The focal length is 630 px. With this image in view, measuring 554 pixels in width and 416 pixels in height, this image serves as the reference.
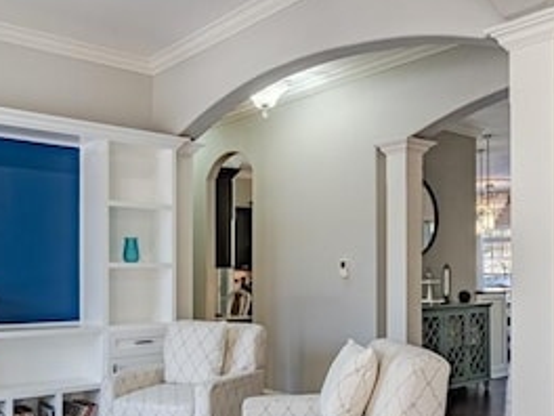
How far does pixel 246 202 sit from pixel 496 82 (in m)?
4.43

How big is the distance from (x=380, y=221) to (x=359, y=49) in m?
1.77

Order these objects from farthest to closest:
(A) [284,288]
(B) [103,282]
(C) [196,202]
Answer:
(C) [196,202] → (A) [284,288] → (B) [103,282]

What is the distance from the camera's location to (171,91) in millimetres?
5148

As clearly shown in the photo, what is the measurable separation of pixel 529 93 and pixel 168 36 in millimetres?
2867

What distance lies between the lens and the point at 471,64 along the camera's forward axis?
447 cm

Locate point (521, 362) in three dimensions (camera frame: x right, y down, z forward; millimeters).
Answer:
(1045, 661, 2590)

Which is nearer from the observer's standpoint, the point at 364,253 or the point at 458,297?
the point at 364,253

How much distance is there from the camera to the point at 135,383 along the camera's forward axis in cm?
403

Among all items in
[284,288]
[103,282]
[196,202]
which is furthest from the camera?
[196,202]

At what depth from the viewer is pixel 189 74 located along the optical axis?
16.2ft

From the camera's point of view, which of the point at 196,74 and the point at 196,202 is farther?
the point at 196,202

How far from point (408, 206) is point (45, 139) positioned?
8.96ft

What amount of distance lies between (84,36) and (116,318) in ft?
6.81

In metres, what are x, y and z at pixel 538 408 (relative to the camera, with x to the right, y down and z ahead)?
(1.09, 0.84, 2.51)

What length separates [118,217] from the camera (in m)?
4.93

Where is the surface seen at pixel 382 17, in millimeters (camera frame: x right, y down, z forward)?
(560, -973, 3390)

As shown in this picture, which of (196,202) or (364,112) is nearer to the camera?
(364,112)

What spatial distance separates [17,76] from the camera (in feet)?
15.5

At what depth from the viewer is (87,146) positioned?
4771mm

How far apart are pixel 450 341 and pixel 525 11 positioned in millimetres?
3951

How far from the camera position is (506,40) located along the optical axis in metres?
2.80

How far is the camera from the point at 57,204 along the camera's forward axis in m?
4.72
